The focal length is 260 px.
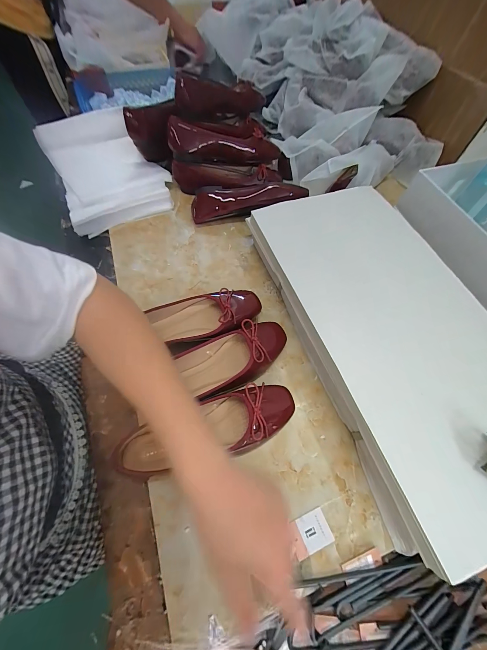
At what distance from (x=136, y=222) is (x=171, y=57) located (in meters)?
0.83

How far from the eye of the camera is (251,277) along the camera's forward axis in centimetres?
50.1

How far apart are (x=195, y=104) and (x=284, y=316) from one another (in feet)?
1.67

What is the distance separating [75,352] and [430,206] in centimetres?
74.8

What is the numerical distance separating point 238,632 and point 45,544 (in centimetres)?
25.4

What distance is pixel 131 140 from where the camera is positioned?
57.9 centimetres

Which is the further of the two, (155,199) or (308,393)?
(155,199)

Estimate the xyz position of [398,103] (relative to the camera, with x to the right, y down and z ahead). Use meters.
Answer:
(0.386, -0.551, 0.646)

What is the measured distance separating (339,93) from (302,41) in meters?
0.17

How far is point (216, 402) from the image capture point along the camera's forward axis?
14.58 inches

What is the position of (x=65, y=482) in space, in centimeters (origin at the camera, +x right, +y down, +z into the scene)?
(-23.2, 20.4, 33.7)

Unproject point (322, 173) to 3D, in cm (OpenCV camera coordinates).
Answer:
(16.8, -32.1, 55.1)

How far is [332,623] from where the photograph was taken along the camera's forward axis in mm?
292

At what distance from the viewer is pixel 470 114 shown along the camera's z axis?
0.58 metres

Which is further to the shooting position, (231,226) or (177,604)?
(231,226)

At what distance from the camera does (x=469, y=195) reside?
0.53 meters

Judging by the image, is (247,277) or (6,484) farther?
(247,277)

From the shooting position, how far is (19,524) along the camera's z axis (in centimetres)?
21.6

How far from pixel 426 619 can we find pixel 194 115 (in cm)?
90.3

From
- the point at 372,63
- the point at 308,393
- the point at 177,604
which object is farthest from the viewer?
the point at 372,63

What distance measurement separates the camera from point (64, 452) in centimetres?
34.7

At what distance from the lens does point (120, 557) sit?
310mm

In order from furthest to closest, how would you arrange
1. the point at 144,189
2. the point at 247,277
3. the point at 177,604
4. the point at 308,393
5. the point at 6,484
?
the point at 144,189
the point at 247,277
the point at 308,393
the point at 177,604
the point at 6,484
